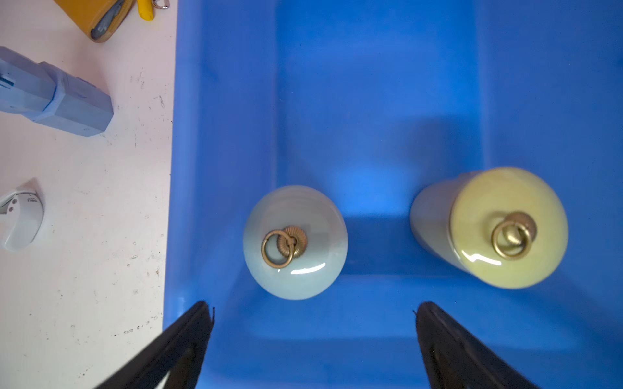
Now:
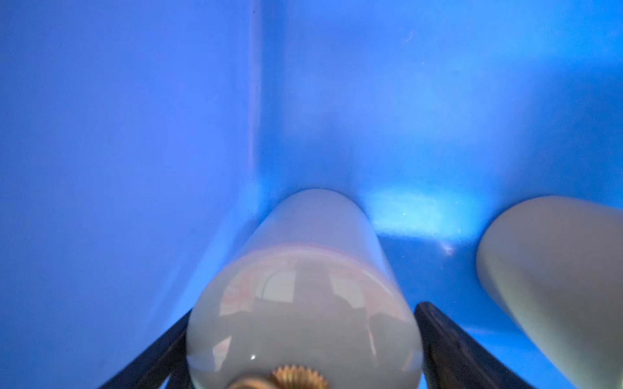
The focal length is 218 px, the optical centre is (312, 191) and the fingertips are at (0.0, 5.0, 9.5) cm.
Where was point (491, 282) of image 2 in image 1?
[419, 236]
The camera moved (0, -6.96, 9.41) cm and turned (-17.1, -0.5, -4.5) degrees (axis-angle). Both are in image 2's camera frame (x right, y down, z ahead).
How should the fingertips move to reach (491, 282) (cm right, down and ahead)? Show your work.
In image 1: (419, 236)
Lens distortion: small
Corrected for the turn = (419, 236) rotated by (17.1, 0.5, 4.5) degrees = (418, 179)
Shift in y = 179 - 282 = -103 px
Pixels from centre = 179 - 191 = -12 px
Depth = (focal length * move down - pixels from centre * move ahead) / shift = (218 * (-6.96) - (-12) * 9.41) / (-103) = (-1517.28 - (-112.92)) / (-103) = -1404.36 / (-103) = 13.6 cm
Right of the camera ≈ 11.2 cm
Down from the camera ≈ 5.4 cm
From the fingertips = (right, down, depth) - fingertips = (11.2, 5.4, 13.6) - (0.0, 5.0, 9.5) = (11.2, 0.4, 4.1) cm
Would the fingertips close on that exact spot? no
